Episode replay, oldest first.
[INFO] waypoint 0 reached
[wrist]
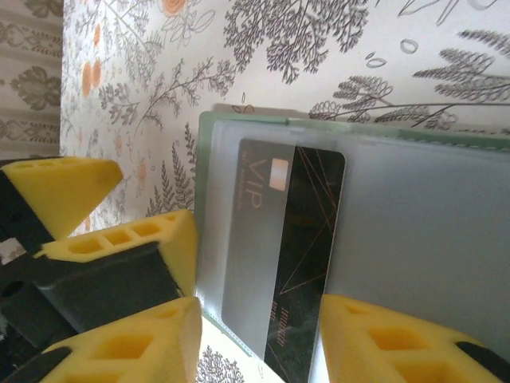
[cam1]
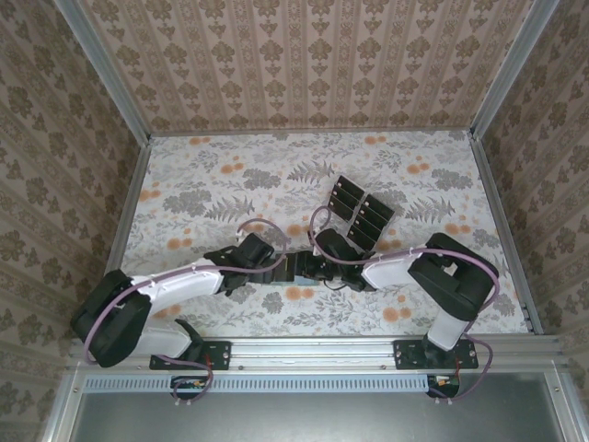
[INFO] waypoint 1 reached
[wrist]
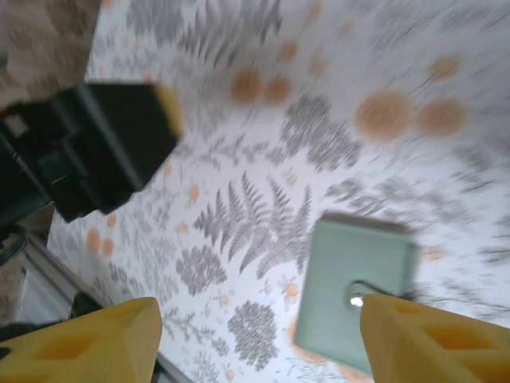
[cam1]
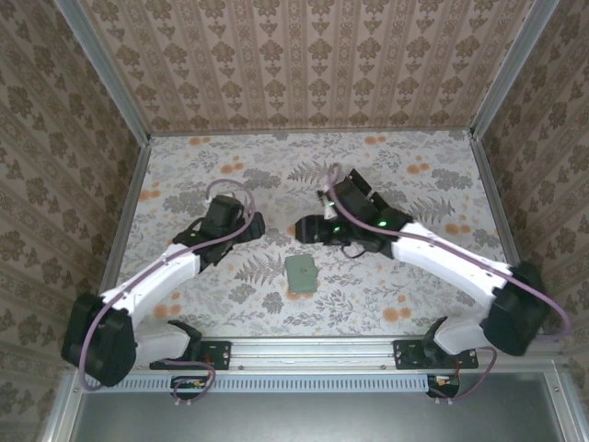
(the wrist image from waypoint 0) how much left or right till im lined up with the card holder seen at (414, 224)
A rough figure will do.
right by 0.04 metres

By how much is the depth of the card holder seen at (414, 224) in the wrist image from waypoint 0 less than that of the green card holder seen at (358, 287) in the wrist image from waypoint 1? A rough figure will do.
0.16 metres

